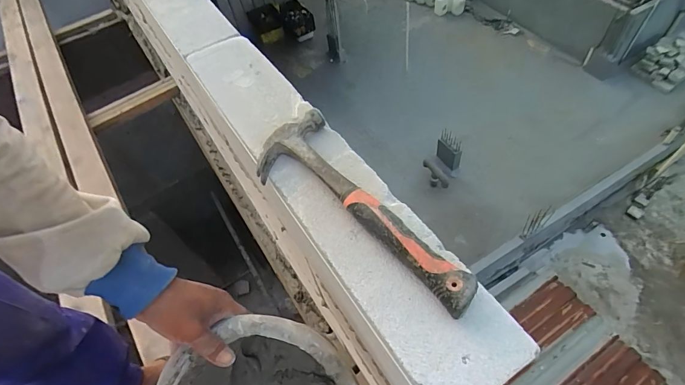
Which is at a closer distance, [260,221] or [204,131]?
[260,221]

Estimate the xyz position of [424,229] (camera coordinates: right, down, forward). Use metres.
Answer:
(0.081, 0.036, 0.356)

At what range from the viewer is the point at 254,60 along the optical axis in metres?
0.543

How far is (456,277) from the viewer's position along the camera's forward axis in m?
0.297

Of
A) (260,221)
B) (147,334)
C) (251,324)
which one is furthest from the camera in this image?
(260,221)

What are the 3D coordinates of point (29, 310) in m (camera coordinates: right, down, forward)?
(-0.492, 0.187, 0.596)

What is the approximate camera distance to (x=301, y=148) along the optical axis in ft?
1.352

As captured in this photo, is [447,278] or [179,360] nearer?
[447,278]

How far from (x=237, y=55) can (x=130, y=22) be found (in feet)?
6.737

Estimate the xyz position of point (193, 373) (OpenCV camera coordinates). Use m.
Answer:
(-0.179, 0.218, 0.446)

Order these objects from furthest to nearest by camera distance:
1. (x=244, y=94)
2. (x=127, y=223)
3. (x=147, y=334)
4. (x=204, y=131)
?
(x=204, y=131) → (x=147, y=334) → (x=244, y=94) → (x=127, y=223)

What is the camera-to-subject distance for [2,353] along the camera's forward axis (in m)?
0.566

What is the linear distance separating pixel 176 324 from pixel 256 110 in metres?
0.272

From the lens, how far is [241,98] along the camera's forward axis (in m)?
0.508

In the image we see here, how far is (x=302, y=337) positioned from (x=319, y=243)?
0.123m

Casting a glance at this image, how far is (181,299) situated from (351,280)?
18.5cm

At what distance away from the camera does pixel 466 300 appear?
0.286 meters

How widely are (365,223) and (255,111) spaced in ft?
0.776

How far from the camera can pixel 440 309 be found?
1.011ft

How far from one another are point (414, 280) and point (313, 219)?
120 mm

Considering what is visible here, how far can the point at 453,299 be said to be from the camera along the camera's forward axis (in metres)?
0.290

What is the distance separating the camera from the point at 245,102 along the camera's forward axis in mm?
503

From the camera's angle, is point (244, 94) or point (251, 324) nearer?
point (251, 324)
